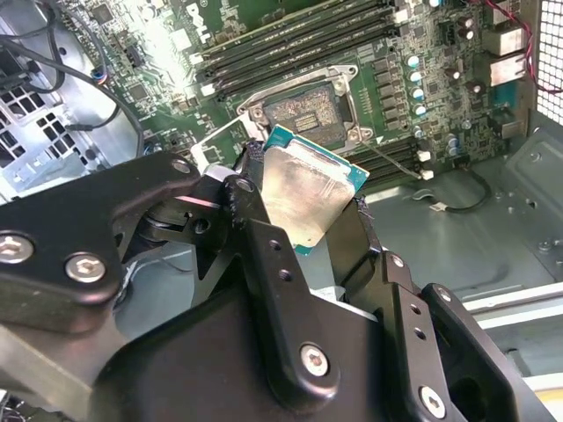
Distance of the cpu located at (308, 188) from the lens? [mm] 145 mm
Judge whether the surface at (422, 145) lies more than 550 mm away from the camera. No
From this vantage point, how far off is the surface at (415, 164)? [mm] 308 mm
